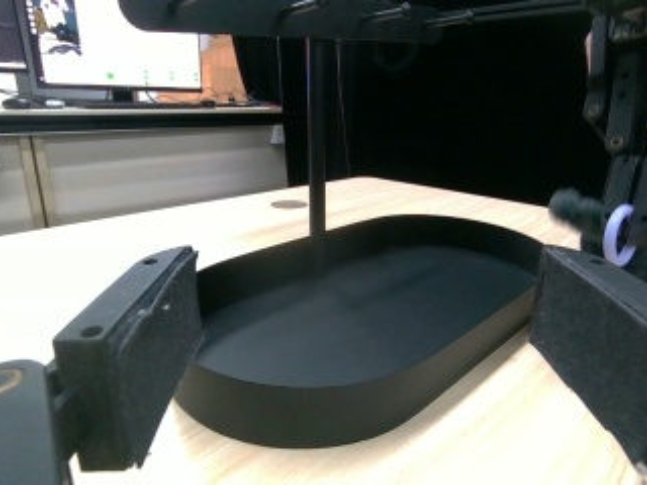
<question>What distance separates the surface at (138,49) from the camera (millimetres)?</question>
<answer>It's about 1680 mm away.</answer>
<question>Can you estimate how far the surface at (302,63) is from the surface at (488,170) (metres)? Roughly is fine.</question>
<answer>Around 0.71 m.</answer>
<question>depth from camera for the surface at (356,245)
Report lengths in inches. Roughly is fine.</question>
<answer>Approximately 15 in.</answer>
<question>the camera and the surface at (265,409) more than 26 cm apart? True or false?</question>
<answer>false</answer>
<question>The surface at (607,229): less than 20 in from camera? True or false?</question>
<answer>true</answer>
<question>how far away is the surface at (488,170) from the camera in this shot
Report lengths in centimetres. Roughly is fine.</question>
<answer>The surface at (488,170) sits about 97 cm away.</answer>
